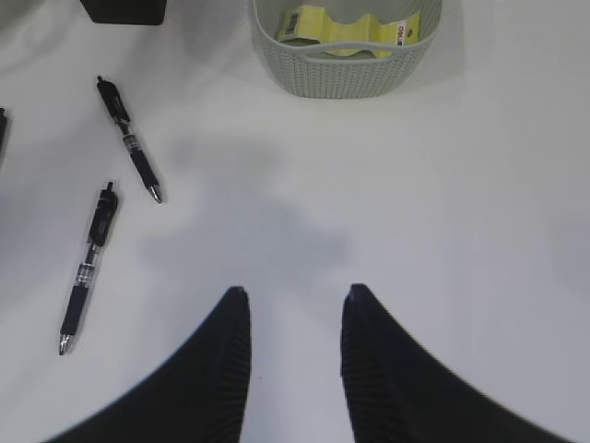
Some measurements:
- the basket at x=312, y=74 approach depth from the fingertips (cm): 29.4
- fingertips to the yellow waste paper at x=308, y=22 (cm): 2.2 right; 5.0 up; 37.2 forward
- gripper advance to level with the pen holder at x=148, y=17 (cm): 40.0
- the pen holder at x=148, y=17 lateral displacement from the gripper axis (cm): 13.7 left
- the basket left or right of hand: right
